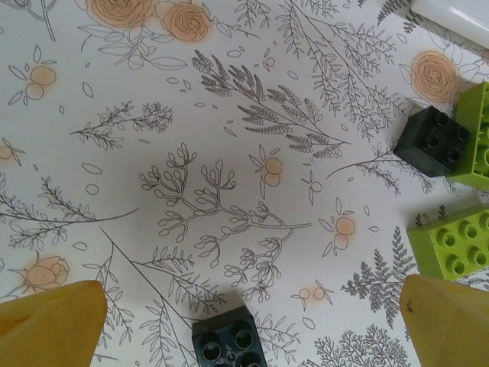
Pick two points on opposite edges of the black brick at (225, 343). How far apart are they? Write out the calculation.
True size ≈ 3.1 cm
Edges: (196, 352), (257, 335)
Apparent size = √((257 - 196)² + (352 - 335)²) = 63 px
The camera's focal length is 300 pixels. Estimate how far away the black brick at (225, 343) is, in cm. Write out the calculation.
Depth = focal length × true size / apparent size = 300 × 3.1 / 63 = 14.8 cm
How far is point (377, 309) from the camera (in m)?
0.180
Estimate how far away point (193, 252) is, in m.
0.166
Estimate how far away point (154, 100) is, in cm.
17.4
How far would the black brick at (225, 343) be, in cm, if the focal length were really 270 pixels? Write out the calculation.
Depth = focal length × true size / apparent size = 270 × 3.1 / 63 = 13.3 cm
